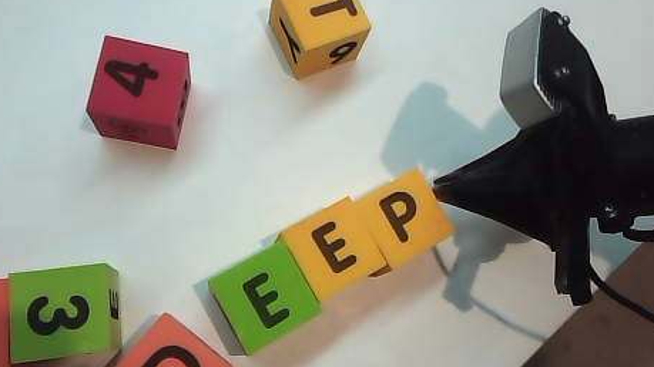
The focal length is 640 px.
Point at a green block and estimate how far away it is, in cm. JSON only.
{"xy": [64, 307], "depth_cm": 35.9}
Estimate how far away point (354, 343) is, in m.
0.438
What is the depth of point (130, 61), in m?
0.399
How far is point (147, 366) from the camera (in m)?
0.361
